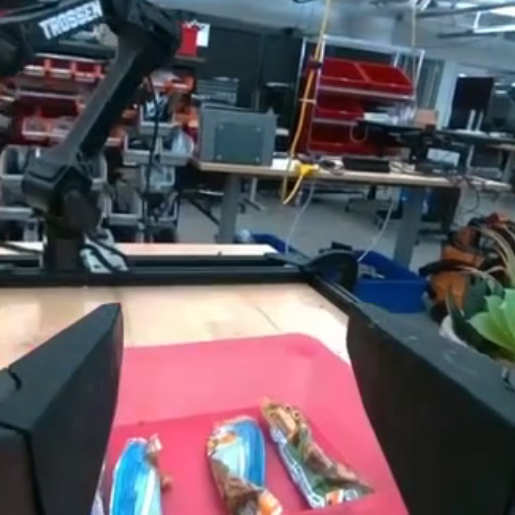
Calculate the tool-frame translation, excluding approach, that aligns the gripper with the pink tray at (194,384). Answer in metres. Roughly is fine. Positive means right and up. [-0.01, -0.22]
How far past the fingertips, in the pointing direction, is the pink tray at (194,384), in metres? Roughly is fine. 0.27
